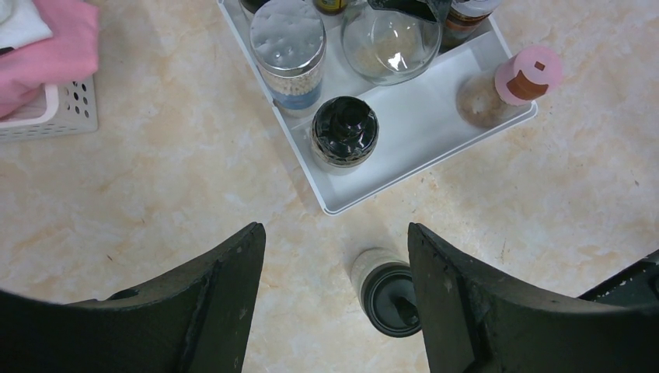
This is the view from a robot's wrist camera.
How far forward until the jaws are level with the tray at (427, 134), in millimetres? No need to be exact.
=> 232 mm in the pointing direction.
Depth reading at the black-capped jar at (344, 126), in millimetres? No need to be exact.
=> It's about 282 mm away.
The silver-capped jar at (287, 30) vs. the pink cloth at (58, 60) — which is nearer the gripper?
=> It would be the silver-capped jar.
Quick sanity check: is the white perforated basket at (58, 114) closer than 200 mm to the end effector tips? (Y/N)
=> N
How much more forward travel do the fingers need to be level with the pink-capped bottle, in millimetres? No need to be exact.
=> I'd say 206 mm.
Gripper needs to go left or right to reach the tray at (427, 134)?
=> The answer is right.
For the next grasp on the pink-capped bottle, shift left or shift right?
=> Right, judging by the image.
